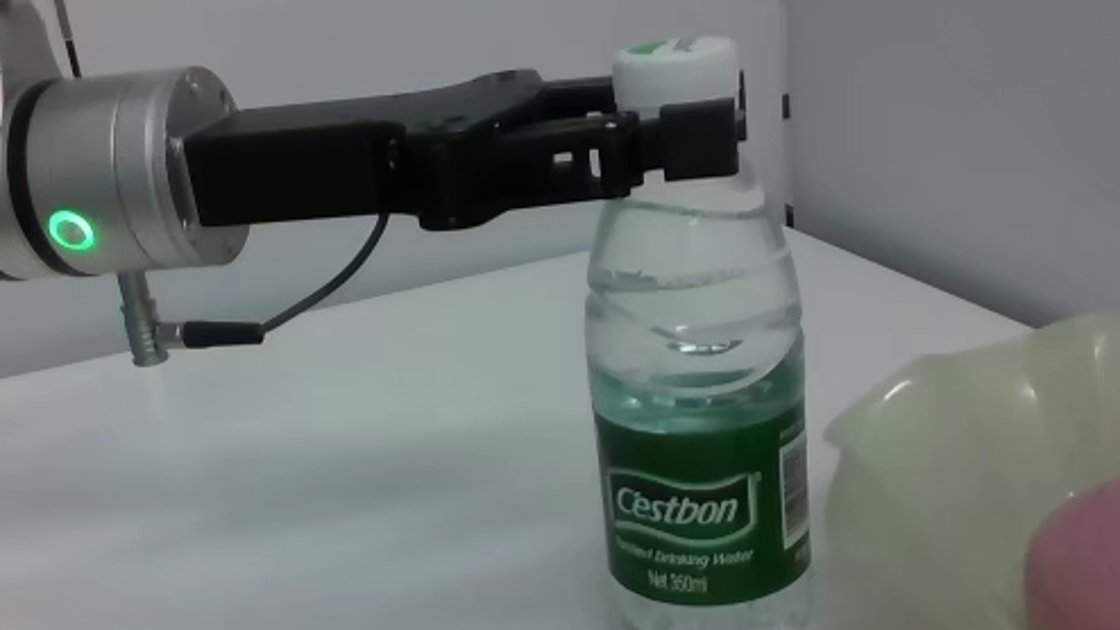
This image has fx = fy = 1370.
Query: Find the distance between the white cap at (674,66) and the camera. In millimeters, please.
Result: Estimated at 338 millimeters.
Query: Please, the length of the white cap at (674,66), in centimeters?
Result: Maybe 3.0 centimeters.
